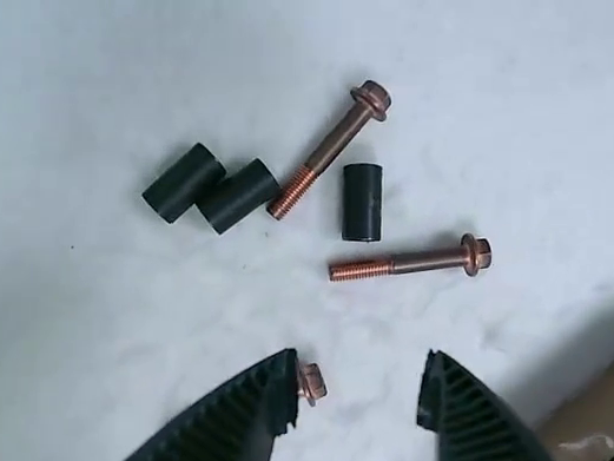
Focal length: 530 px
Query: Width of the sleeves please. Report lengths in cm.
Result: 1.7
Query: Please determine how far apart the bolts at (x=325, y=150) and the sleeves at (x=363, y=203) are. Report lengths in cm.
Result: 2.9
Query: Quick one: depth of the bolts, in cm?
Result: 23.2
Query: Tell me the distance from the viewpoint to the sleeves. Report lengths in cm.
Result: 23.0
